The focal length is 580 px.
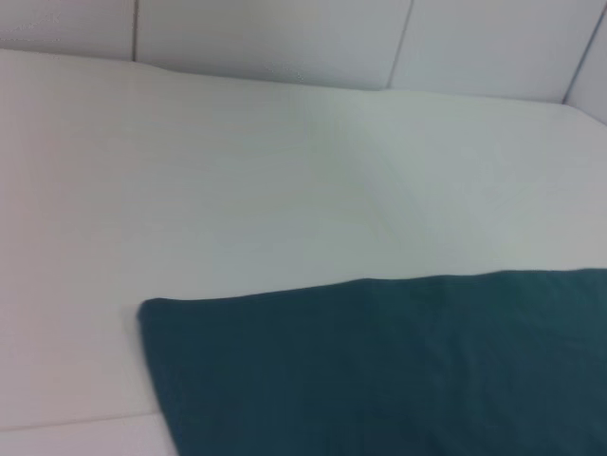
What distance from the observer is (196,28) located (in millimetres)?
776

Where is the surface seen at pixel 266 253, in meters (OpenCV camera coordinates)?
(-0.025, 0.018, 0.470)

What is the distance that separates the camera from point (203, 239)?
1.541 ft

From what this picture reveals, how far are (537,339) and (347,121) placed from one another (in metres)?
0.417

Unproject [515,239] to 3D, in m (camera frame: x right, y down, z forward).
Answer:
(0.217, 0.009, 0.579)

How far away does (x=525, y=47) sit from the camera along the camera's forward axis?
3.157 ft

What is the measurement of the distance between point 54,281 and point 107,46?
1.541 ft

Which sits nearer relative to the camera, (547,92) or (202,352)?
(202,352)

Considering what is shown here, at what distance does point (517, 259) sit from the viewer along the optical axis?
54.6cm

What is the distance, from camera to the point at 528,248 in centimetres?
56.9

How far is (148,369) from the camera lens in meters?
0.345

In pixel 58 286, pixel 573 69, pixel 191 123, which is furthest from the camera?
pixel 573 69

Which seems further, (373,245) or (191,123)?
(191,123)

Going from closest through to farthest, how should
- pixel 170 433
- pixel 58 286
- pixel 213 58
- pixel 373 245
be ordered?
pixel 170 433 → pixel 58 286 → pixel 373 245 → pixel 213 58

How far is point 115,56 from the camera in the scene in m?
0.776

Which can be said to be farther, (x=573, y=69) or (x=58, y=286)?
(x=573, y=69)

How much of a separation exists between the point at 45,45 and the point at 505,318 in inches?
25.14

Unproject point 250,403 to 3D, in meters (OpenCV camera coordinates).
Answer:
(-0.027, 0.100, 0.337)

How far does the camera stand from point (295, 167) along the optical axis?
2.031 ft

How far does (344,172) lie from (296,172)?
5.8 cm

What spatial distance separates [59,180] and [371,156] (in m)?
0.349

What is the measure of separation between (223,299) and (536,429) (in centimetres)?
22.0

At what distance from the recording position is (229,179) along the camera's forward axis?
0.566m
